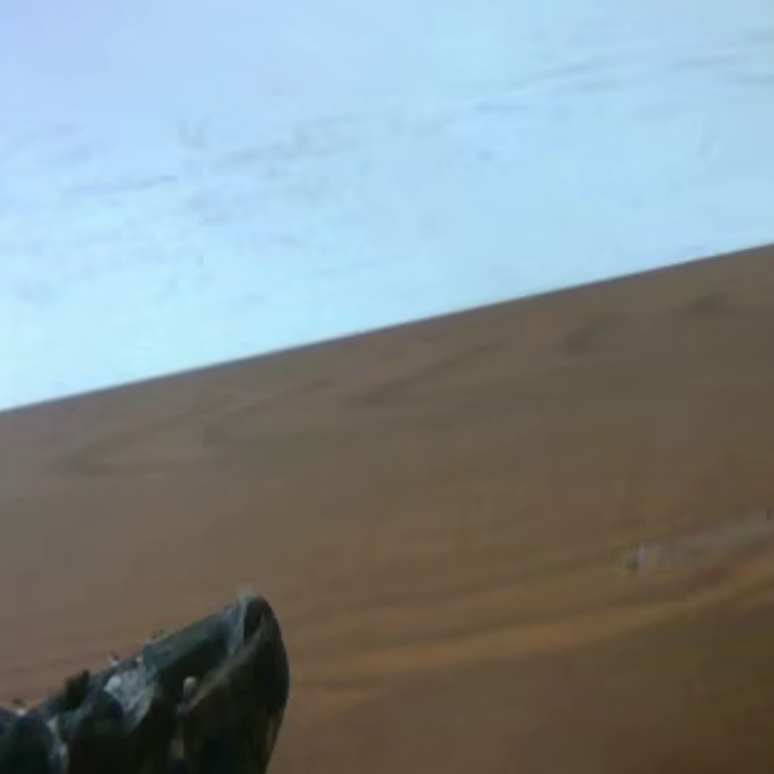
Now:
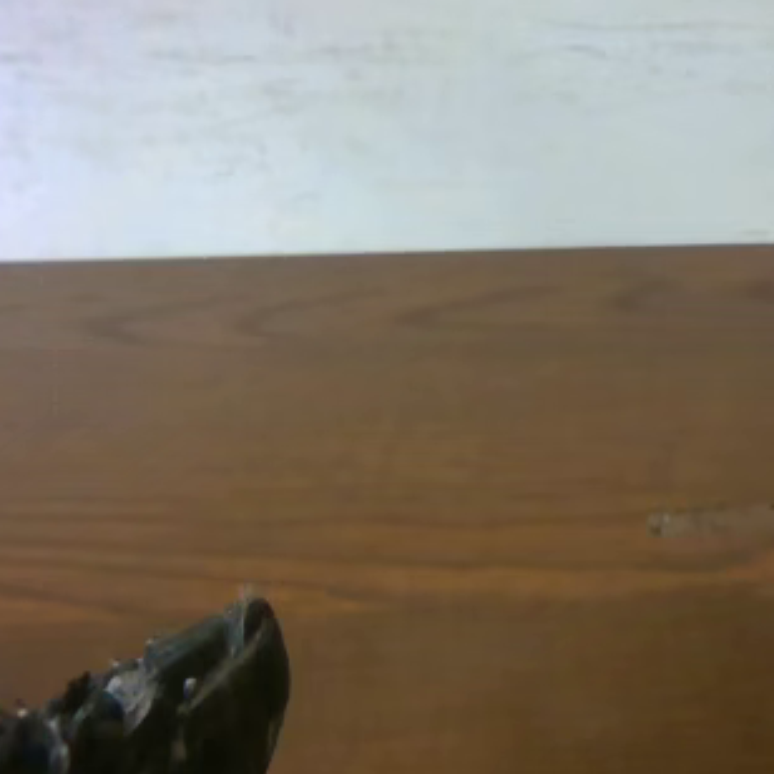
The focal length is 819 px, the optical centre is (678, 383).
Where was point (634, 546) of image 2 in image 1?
[615, 585]
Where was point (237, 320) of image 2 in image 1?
[204, 432]
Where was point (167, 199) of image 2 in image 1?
[115, 326]
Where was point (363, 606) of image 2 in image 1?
[364, 694]
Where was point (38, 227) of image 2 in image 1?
out of view
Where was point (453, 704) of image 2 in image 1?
out of view
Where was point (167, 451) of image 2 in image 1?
[153, 576]
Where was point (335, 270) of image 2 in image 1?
[292, 363]
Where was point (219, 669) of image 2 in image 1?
on the gripper
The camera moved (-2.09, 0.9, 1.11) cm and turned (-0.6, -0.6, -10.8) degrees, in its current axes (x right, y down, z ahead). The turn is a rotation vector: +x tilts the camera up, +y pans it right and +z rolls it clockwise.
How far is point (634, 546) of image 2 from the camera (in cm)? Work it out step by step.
In image 1: (615, 585)
Lens distortion: small
With the camera's turn undone = (615, 585) rotated by (0.6, 0.6, 10.8) degrees = (588, 561)
Parallax in x = 588 - 634 = -46 px
Pixels from centre = 588 - 678 = -90 px
Depth = (focal length * move right - pixels from centre * move ahead) / parallax = (819 * (-2.09) - (-90) * 1.11) / (-46) = (-1711.71 - (-99.9)) / (-46) = -1611.81 / (-46) = 35.0 cm
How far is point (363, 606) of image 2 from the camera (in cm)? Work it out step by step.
In image 1: (364, 694)
Lens distortion: small
With the camera's turn undone = (364, 694) rotated by (0.6, 0.6, 10.8) degrees = (323, 620)
Parallax in x = 323 - 363 = -40 px
Pixels from centre = 323 - 678 = -355 px
Depth = (focal length * move right - pixels from centre * move ahead) / parallax = (819 * (-2.09) - (-355) * 1.11) / (-40) = (-1711.71 - (-394.05)) / (-40) = -1317.66 / (-40) = 32.9 cm
